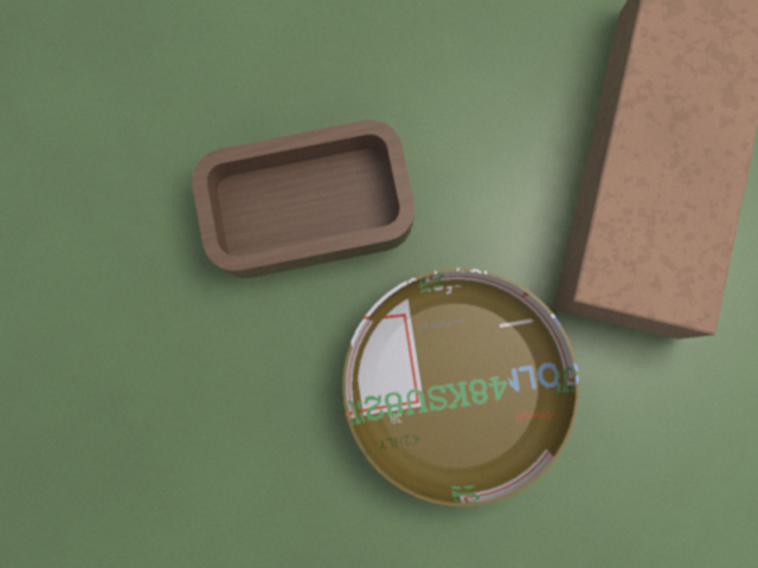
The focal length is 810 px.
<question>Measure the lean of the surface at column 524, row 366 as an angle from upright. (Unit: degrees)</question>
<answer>90</answer>
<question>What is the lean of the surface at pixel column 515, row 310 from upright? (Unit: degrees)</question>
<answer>46</answer>
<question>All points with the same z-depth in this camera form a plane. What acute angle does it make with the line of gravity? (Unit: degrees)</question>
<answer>84</answer>
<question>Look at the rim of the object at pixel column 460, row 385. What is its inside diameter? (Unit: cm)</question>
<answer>9.1</answer>
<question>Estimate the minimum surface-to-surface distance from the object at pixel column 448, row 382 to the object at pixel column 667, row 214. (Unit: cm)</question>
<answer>0.6</answer>
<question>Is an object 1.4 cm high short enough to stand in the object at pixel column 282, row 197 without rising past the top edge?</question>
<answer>Yes.</answer>
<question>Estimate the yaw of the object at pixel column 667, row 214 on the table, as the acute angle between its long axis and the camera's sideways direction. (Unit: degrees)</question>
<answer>76</answer>
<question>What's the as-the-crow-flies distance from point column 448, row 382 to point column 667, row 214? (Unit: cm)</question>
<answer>11.1</answer>
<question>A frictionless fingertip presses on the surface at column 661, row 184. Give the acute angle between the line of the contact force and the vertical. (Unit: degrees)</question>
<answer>0</answer>
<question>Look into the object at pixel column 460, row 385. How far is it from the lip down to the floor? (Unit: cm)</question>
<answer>2.0</answer>
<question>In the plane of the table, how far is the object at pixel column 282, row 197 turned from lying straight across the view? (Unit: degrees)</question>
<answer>11</answer>
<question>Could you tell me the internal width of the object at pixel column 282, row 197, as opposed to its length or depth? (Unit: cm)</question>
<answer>3.9</answer>
